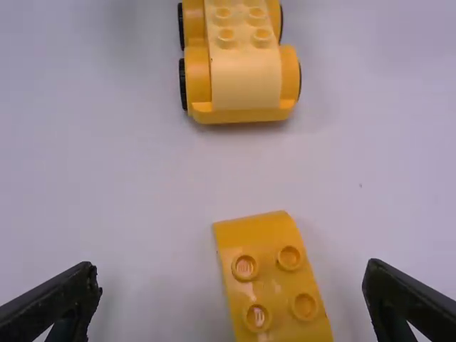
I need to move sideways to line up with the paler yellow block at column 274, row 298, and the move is 1.5 centimetres right.
